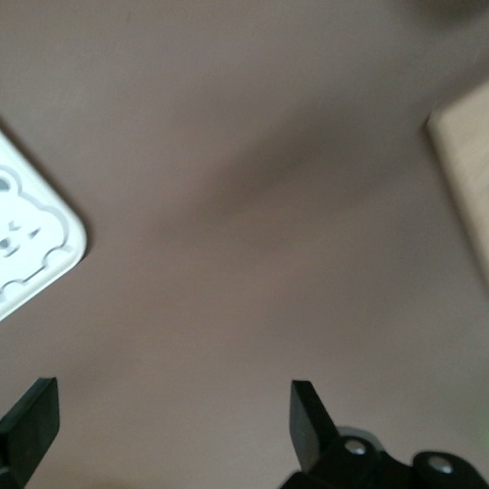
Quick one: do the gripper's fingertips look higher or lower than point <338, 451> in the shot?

higher

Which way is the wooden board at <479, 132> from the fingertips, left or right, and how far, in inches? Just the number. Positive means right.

10.4

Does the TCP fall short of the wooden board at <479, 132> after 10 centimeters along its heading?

yes

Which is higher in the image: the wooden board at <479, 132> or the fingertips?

the wooden board at <479, 132>

